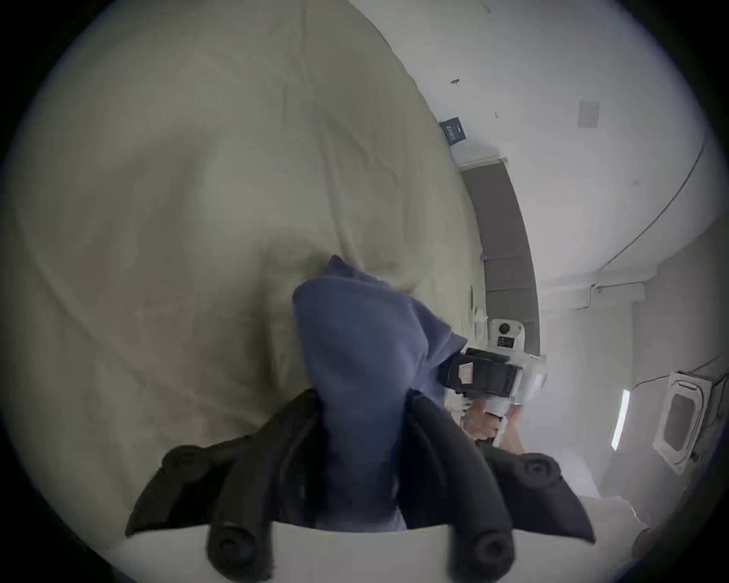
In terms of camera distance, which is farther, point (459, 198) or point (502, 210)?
point (502, 210)

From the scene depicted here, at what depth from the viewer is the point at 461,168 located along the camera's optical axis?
113.3cm

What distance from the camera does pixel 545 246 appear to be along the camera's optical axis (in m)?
1.800

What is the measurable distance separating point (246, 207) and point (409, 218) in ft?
0.681

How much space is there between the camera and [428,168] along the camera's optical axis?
384 millimetres

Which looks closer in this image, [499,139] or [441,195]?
[441,195]

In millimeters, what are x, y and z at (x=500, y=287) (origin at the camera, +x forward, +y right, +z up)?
(920, 661, 23)

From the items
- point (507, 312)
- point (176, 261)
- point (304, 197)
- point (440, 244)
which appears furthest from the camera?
point (507, 312)

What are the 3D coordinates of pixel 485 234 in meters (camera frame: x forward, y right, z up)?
(0.993, 0.634, 0.304)

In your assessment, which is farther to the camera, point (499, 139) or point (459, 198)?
point (499, 139)

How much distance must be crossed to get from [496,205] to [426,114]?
68.1 cm

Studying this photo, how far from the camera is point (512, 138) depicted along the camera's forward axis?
86.3 cm

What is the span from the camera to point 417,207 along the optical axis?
28.1cm

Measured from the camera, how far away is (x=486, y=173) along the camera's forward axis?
3.388 feet

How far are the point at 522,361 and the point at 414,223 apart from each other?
212 mm

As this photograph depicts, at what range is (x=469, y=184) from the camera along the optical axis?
1079mm

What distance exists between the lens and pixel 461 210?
2.331ft

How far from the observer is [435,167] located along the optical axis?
0.447 m

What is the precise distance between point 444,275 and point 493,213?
91.1 cm

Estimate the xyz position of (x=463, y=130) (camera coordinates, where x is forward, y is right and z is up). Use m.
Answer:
(0.904, 0.549, 0.909)

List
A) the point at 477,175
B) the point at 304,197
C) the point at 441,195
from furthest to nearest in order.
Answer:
1. the point at 477,175
2. the point at 441,195
3. the point at 304,197

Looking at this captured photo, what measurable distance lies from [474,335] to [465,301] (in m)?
0.243
